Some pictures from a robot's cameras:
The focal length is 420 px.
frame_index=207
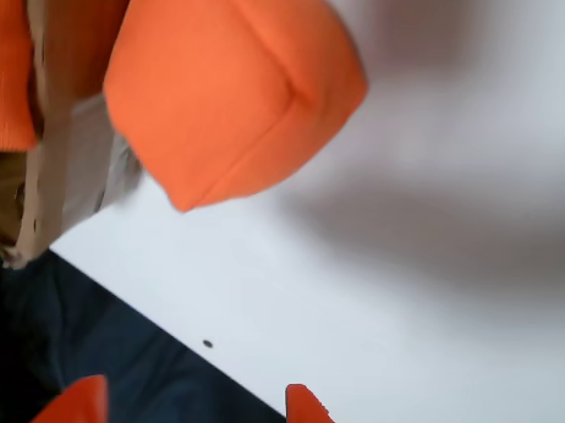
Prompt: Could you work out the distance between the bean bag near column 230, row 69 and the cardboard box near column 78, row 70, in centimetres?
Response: About 4.4 cm.

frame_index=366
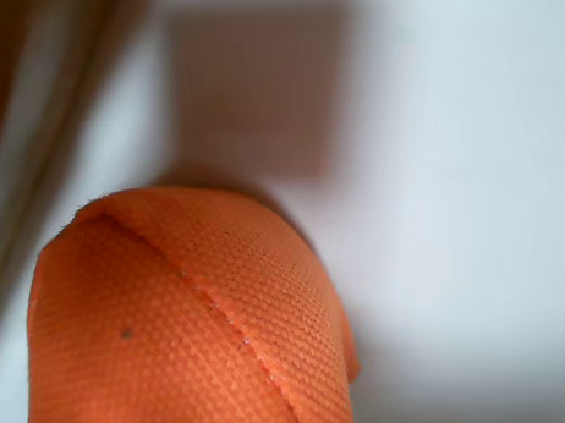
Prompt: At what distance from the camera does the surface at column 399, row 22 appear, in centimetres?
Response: About 8.9 cm.

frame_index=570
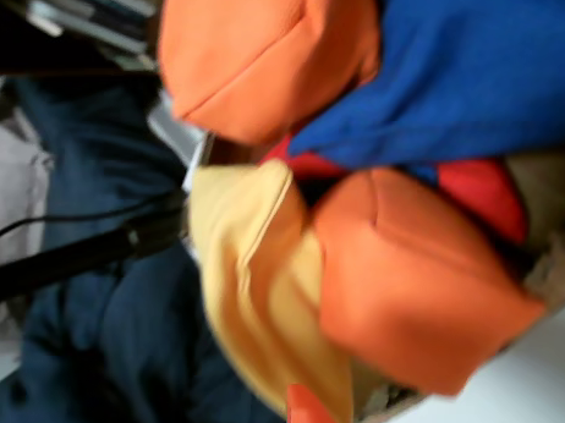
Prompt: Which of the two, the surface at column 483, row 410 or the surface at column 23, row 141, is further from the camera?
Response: The surface at column 23, row 141.

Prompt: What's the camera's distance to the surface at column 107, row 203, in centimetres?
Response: About 56.6 cm.

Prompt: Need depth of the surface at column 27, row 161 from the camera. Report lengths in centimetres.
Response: About 66.6 cm.

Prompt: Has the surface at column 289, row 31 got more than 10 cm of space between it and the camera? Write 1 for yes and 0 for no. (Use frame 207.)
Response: 0

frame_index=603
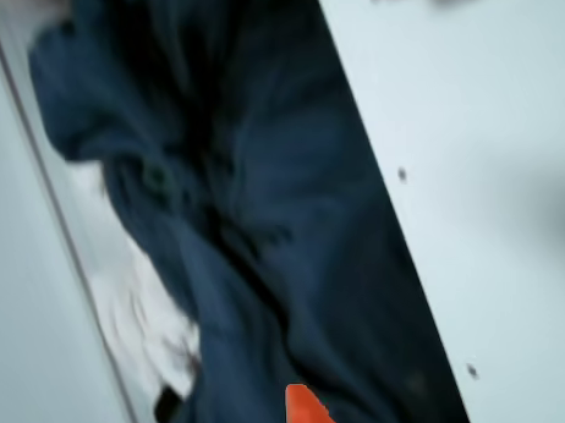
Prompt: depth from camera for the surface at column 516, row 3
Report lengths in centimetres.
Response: About 22.1 cm.

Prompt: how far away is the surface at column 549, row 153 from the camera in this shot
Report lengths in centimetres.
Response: About 23.6 cm.

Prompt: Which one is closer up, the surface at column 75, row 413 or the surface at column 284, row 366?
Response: The surface at column 284, row 366.

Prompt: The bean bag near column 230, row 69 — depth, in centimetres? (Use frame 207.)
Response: About 8.3 cm.

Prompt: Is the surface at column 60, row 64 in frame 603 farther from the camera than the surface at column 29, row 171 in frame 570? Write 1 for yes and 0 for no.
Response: 0

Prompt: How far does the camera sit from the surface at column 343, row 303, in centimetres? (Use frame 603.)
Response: About 46.7 cm.

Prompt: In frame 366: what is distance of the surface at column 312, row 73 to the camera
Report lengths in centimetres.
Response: About 9.5 cm.

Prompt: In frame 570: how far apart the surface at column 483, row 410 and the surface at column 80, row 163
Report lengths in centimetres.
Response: About 55.5 cm.

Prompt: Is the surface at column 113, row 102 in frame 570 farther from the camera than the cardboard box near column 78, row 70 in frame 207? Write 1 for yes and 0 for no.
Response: 1

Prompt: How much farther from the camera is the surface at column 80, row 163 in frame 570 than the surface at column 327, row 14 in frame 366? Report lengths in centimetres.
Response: 50.3 cm.

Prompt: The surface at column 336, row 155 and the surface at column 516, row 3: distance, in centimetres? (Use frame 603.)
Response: About 20.0 cm.

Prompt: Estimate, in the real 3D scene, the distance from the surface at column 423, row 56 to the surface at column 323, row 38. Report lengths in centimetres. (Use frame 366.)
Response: About 2.2 cm.

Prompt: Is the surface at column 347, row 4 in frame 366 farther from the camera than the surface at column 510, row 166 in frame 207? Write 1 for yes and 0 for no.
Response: 0

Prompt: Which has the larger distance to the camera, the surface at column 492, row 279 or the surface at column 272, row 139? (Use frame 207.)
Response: The surface at column 492, row 279.

